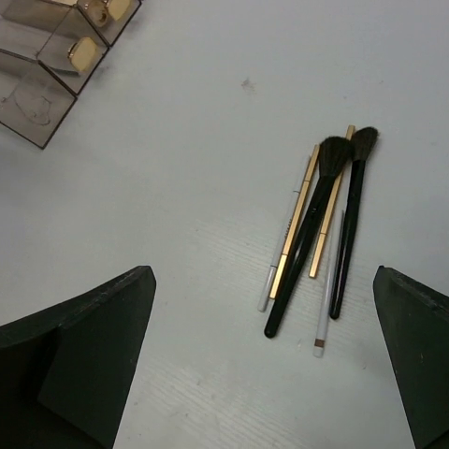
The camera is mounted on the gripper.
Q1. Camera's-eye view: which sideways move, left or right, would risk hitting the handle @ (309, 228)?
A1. right

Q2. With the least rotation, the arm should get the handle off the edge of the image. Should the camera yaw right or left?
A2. left

